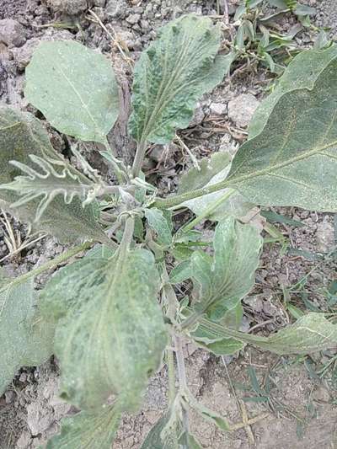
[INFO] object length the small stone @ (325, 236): 0.03 m.
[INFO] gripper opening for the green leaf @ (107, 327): 0.09 m.
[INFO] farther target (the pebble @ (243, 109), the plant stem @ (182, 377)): The pebble.
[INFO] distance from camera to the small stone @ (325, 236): 0.73 m.
